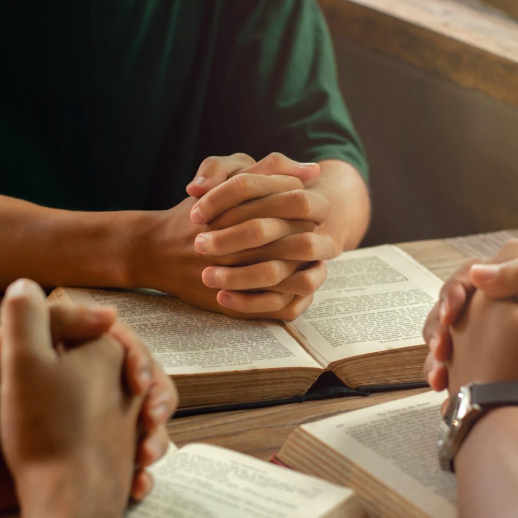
<question>Out of the second open book at (295, 350) and the watch bezel, which is closer in?</question>
<answer>The watch bezel</answer>
<question>How long is the watch bezel at its longest point?</question>
<answer>About 1.7 inches</answer>
